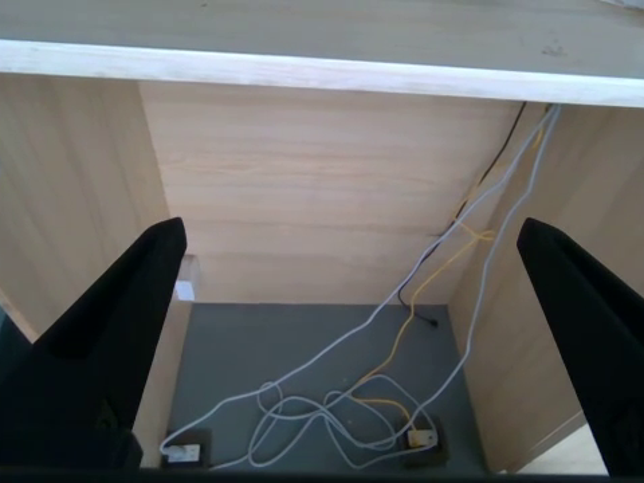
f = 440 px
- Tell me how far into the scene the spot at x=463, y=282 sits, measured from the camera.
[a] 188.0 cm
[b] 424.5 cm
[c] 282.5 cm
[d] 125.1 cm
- d
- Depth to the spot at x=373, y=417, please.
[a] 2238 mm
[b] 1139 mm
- b
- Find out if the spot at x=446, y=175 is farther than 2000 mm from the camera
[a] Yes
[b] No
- b
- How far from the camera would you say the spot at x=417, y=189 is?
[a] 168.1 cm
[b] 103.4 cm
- b
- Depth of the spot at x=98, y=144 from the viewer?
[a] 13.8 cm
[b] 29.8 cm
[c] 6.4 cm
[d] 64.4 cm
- d
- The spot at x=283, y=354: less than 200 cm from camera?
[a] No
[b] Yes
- b
